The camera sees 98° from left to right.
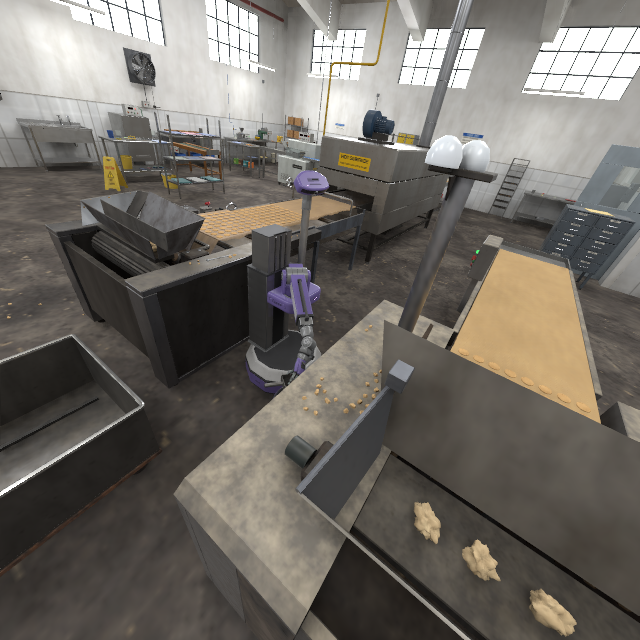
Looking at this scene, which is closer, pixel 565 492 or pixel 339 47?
pixel 565 492

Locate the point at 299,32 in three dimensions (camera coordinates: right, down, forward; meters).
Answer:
(-0.760, -10.655, 10.216)

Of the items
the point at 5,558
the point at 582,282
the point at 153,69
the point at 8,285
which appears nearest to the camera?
the point at 5,558

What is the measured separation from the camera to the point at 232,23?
896.3cm

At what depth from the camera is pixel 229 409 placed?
199.1cm

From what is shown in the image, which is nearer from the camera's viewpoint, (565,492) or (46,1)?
(565,492)

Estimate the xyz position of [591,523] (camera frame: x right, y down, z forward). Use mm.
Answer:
(718, 539, 729)

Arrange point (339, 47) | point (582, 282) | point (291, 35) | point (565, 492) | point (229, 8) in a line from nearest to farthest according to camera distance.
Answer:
point (565, 492) → point (582, 282) → point (229, 8) → point (339, 47) → point (291, 35)

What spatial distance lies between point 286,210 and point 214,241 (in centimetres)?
121.4

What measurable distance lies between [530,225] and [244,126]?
10.675m

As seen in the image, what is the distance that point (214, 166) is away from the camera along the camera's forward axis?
32.004 feet

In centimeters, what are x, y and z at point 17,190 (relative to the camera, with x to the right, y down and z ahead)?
(-565.9, -242.3, 515.7)

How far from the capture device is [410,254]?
5.065 metres

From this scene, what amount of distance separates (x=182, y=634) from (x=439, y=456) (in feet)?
4.237

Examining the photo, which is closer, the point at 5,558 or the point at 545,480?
the point at 545,480

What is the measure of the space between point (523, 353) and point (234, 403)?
187.2 centimetres

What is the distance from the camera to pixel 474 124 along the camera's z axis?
27.807ft

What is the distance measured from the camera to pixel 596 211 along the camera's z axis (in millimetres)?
4368

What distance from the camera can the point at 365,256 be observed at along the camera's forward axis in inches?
185.25

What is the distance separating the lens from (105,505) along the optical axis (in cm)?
144.0

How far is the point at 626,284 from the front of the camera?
4796mm

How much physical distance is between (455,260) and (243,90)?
10.245 metres

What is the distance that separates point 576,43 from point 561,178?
3055 millimetres
